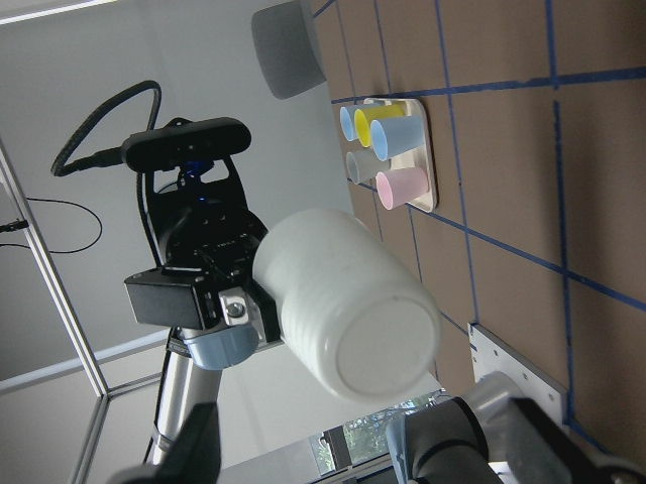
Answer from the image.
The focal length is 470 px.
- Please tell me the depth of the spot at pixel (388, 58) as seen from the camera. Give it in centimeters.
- 92.8 centimeters
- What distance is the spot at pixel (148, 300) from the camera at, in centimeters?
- 31.8 centimeters
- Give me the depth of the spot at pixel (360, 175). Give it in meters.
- 1.062 meters
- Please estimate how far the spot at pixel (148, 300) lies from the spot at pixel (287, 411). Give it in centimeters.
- 210.6 centimeters
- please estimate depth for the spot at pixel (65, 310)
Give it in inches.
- 54.9 inches
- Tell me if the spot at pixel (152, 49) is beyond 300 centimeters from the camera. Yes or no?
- No
